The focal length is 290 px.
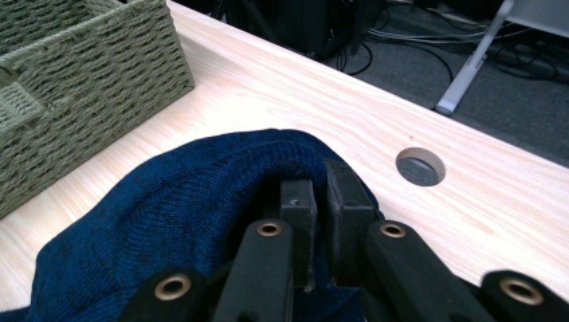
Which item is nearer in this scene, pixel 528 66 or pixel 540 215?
pixel 540 215

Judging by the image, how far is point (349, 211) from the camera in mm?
75

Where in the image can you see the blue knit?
(167, 207)

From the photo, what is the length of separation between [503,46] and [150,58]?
188.1cm

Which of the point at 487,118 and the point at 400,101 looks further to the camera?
the point at 487,118

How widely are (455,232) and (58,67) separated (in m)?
0.38

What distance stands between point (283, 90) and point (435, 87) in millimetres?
1273

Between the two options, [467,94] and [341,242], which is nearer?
[341,242]

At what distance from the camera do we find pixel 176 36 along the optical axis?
328 mm

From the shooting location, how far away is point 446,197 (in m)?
0.28

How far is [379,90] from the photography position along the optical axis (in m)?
0.37

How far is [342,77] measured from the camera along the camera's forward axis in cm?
39.0

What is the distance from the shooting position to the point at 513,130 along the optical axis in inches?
47.85

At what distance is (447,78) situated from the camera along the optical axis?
1.43 metres

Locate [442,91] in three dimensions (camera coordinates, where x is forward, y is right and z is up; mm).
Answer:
(1370, 746, 325)

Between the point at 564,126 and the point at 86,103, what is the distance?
165.9cm

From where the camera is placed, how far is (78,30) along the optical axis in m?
0.25

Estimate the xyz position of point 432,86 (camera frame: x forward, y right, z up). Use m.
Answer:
(1.399, 0.717, 0.358)
